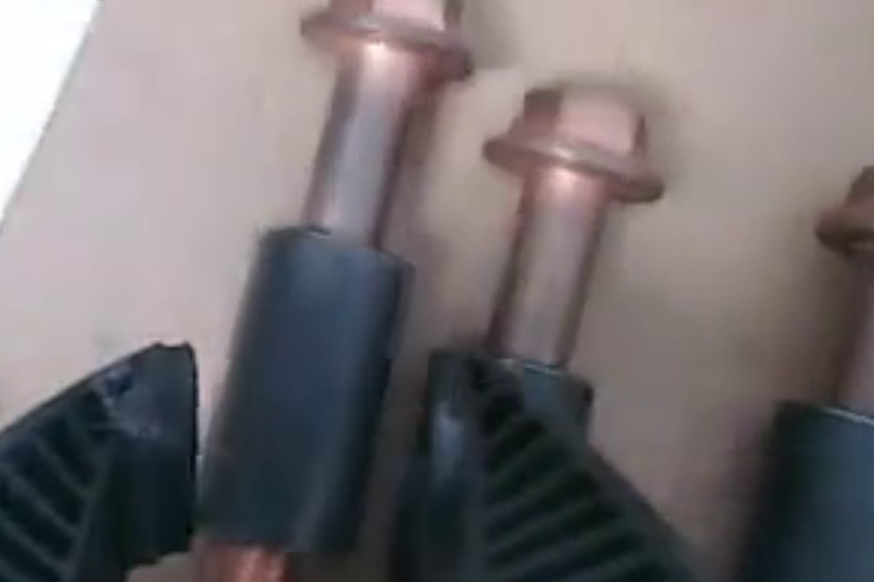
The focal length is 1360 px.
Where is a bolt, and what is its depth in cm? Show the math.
Location: (574, 143)
Opposite edges: (574, 85), (574, 342)
Span in pixels = 342 - 85 = 257 px
True span ~ 2.9 cm
Distance = focal length * true span / span in pixels = 1360 * 2.9 / 257 = 15.3 cm
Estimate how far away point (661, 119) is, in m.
0.173
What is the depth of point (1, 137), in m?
0.165
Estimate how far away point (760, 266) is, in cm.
17.0
